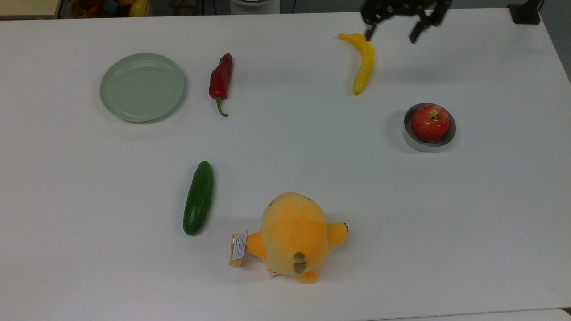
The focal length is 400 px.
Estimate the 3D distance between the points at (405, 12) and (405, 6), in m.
0.022
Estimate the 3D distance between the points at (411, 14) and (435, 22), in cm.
5.5
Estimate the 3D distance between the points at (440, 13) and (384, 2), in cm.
10.2
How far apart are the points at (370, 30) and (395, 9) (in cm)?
6.0
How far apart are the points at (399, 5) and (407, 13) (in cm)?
2.9
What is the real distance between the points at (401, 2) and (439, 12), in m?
0.082
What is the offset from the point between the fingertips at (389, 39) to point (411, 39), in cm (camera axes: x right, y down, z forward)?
4.3, 0.0, 0.4
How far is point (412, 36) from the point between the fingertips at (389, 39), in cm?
4.4
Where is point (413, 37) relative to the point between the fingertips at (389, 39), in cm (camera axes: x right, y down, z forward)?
4.5, -0.2, -0.1
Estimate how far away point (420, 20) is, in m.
0.707
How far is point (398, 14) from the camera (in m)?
0.696
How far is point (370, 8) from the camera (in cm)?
67.5
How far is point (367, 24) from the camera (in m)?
0.723
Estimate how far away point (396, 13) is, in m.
0.684
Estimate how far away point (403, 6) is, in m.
0.670
